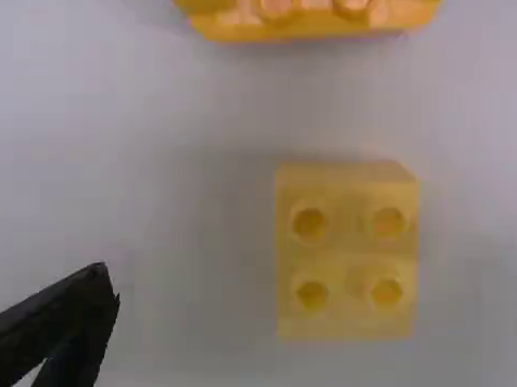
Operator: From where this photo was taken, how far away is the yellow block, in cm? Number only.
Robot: 9
